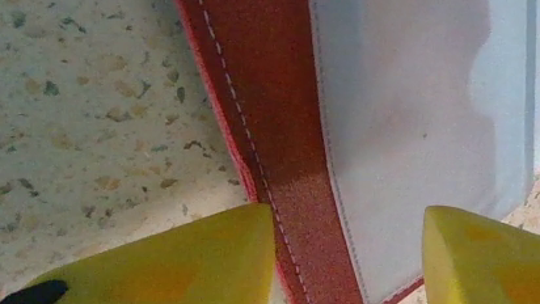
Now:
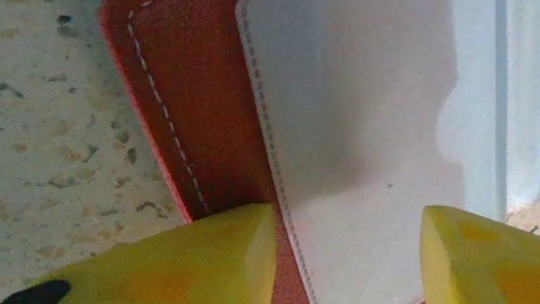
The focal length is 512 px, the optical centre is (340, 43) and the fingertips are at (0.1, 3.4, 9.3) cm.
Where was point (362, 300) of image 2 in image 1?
[397, 248]
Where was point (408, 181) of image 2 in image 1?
[442, 134]
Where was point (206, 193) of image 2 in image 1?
[253, 132]
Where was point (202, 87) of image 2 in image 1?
[254, 27]
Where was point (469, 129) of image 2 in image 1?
[500, 85]
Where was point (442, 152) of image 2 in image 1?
[474, 108]
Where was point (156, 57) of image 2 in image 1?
out of view
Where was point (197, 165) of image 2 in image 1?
[246, 103]
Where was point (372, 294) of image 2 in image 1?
[407, 242]
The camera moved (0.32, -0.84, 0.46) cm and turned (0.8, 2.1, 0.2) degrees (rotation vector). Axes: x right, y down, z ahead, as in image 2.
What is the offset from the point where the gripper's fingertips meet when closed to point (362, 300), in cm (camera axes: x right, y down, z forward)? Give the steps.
Match in image 1: (397, 248)
Lens distortion: small
Corrected for the turn = (397, 248) rotated by (-0.8, -2.1, -0.2) degrees = (379, 255)
Shift in y = 255 - 300 = -45 px
Pixels from centre = 255 - 43 = 212 px
Depth = (focal length * move down - pixels from centre * move ahead) / shift = (512 * (-0.84) - 212 * 0.46) / (-45) = (-430.08 - 97.52) / (-45) = -527.6 / (-45) = 11.7 cm
Right of the camera = (x - centre x) * depth / focal length = (362 - 340) * 11.7 / 512 = 0.5 cm
Down from the camera = (y - centre y) * depth / focal length = (300 - 43) * 11.7 / 512 = 5.9 cm
Offset = (right, down, depth) - fingertips = (0.5, 5.9, 11.7) - (0.1, 3.4, 9.3) = (0.4, 2.5, 2.4) cm
Between the fingers? no
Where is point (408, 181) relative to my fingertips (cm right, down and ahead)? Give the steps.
Match in image 1: (442, 134)
Lens distortion: small
Corrected for the turn = (442, 134) rotated by (-0.8, -2.1, -0.2) degrees = (423, 140)
Shift in y = 140 - 181 = -41 px
Pixels from centre = 140 - 43 = 97 px
Depth = (focal length * move down - pixels from centre * move ahead) / shift = (512 * (-0.84) - 97 * 0.46) / (-41) = (-430.08 - 44.62) / (-41) = -474.7 / (-41) = 11.6 cm
Right of the camera = (x - centre x) * depth / focal length = (408 - 340) * 11.6 / 512 = 1.5 cm
Down from the camera = (y - centre y) * depth / focal length = (181 - 43) * 11.6 / 512 = 3.1 cm
Offset = (right, down, depth) - fingertips = (1.5, 3.1, 11.6) - (0.1, 3.4, 9.3) = (1.4, -0.3, 2.3) cm
Between the fingers? no
